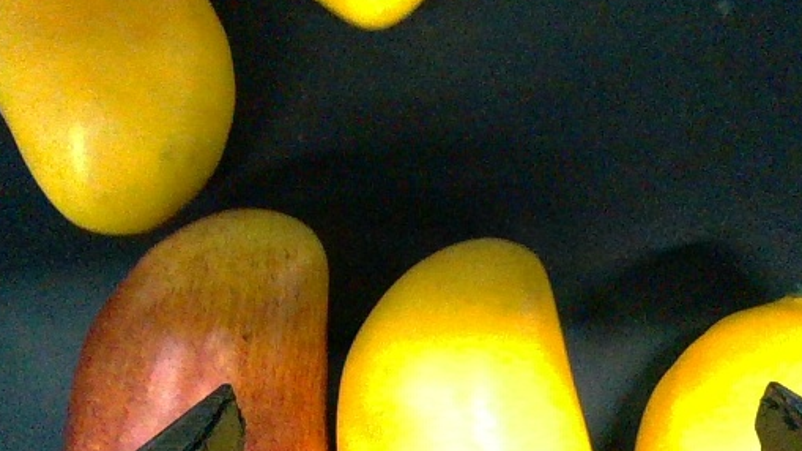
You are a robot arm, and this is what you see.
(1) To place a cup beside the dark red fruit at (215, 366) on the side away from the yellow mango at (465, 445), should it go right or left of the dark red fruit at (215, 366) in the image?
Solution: Left
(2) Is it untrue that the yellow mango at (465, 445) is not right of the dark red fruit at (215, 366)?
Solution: Yes
